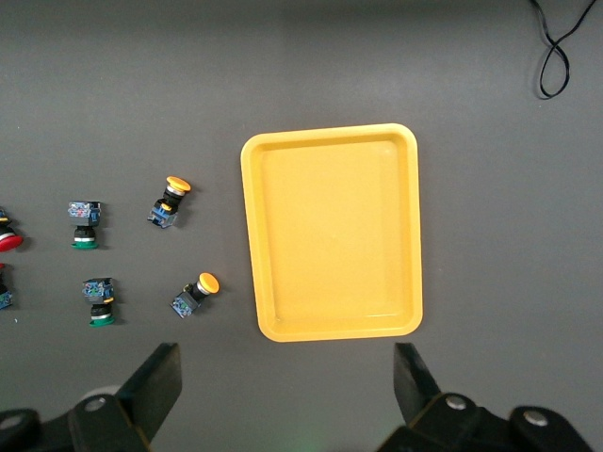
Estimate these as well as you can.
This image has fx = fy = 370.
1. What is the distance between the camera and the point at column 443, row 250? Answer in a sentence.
The image puts the point at column 443, row 250 at a depth of 59.2cm.
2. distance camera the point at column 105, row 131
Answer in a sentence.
From the look of it, the point at column 105, row 131 is 59.1cm from the camera.
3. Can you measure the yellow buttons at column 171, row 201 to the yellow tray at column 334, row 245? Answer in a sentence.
Measured point to point, the yellow buttons at column 171, row 201 and the yellow tray at column 334, row 245 are 27.1cm apart.
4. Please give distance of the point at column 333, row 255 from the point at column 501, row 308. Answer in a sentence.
The actual distance between the point at column 333, row 255 and the point at column 501, row 308 is close to 29.5cm.
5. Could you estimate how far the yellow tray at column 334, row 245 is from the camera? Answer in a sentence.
The depth at the yellow tray at column 334, row 245 is 59.8cm.
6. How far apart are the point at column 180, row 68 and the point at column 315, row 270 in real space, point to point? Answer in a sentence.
The Euclidean distance from the point at column 180, row 68 to the point at column 315, row 270 measures 38.7cm.
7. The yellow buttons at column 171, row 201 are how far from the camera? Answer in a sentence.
The yellow buttons at column 171, row 201 have a depth from the camera of 57.5cm.
